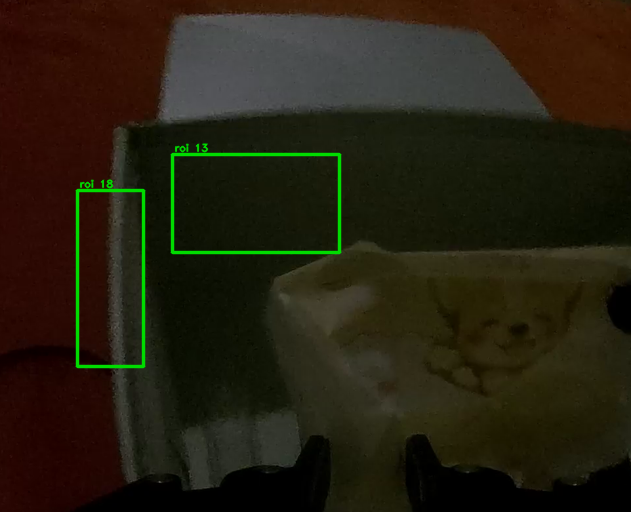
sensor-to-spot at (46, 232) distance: 12.2 inches
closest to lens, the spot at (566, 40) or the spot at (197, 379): the spot at (197, 379)
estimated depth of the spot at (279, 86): 15.6 inches
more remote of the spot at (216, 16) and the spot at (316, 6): the spot at (316, 6)
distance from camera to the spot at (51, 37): 18.3 inches
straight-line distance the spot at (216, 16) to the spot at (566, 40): 20.4 inches
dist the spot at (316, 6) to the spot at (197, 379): 18.9 inches
